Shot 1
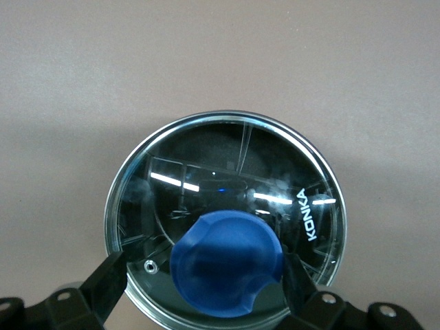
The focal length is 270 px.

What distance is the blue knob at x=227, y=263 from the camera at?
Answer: Its depth is about 14.1 cm.
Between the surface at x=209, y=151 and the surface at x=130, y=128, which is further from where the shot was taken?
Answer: My answer is the surface at x=130, y=128.
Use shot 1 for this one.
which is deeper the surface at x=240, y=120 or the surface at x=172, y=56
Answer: The surface at x=172, y=56 lies farther out.
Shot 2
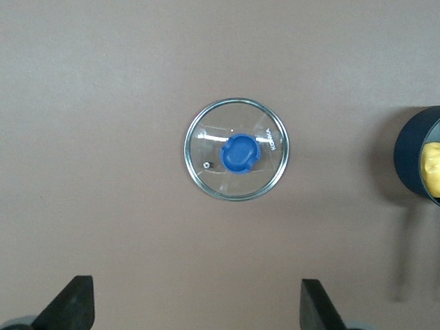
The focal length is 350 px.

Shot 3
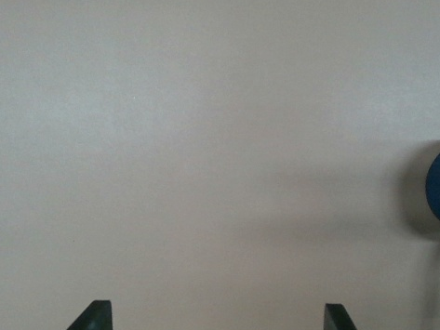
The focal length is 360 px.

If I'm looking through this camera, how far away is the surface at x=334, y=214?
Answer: About 60.4 cm.
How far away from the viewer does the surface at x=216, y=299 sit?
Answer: The depth is 61.5 cm.
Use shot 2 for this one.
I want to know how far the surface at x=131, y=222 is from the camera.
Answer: I'd say 60.0 cm.
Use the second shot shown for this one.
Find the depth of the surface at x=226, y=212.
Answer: 60.4 cm or so.
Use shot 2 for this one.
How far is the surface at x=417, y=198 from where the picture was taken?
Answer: Its depth is about 61.4 cm.
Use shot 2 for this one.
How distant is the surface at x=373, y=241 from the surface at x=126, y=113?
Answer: About 48.1 cm apart.
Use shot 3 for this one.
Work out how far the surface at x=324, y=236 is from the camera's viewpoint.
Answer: The surface at x=324, y=236 sits about 60.6 cm away.
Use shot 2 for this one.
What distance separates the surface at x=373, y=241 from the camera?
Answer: 62.2 cm.
